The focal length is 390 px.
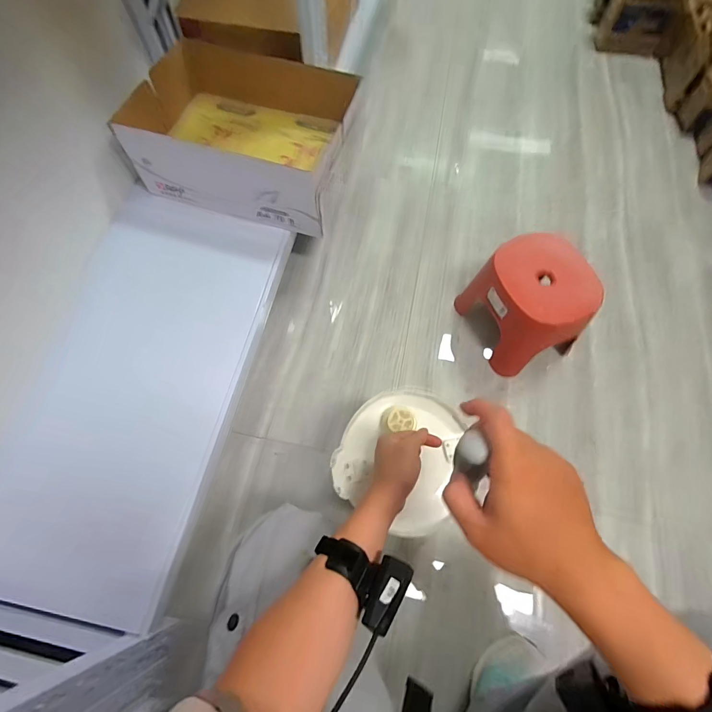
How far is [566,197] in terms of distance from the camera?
1134mm

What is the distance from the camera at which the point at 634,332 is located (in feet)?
3.143

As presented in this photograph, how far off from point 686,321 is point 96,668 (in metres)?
1.344

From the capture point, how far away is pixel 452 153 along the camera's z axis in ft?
3.899

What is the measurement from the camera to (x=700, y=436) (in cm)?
85.8

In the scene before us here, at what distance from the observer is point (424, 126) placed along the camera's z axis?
1232 millimetres

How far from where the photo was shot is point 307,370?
2.931 feet

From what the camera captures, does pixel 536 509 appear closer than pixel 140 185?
Yes

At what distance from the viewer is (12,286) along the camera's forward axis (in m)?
0.678

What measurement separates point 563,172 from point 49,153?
129.5 cm

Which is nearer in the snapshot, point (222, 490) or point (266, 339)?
point (222, 490)

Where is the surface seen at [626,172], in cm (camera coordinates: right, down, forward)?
(82.8, -56.2, 118.2)

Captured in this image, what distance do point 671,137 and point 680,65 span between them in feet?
0.999

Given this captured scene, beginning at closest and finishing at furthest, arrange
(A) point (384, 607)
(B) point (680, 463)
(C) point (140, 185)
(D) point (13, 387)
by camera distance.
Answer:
1. (A) point (384, 607)
2. (D) point (13, 387)
3. (B) point (680, 463)
4. (C) point (140, 185)

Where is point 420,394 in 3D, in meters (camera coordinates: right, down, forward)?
(0.100, 0.060, 0.604)

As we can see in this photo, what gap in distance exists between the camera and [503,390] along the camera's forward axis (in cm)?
88.7

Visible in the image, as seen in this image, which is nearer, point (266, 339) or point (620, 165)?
point (266, 339)

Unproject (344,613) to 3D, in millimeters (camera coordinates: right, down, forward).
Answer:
(-12, 259, 389)

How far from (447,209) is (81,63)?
88.1 centimetres

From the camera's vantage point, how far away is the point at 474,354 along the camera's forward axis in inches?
36.66

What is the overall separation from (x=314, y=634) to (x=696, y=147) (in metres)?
1.733

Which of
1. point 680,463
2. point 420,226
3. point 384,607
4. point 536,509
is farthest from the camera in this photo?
point 420,226

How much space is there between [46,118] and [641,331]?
1343 mm
